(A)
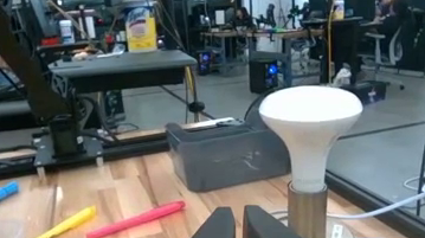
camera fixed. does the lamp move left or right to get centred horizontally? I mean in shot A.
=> left
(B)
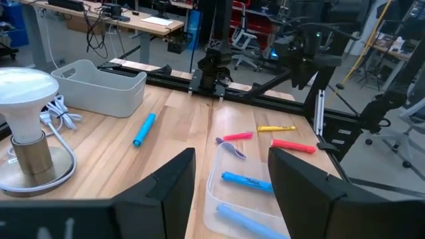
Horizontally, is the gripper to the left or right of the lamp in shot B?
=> right
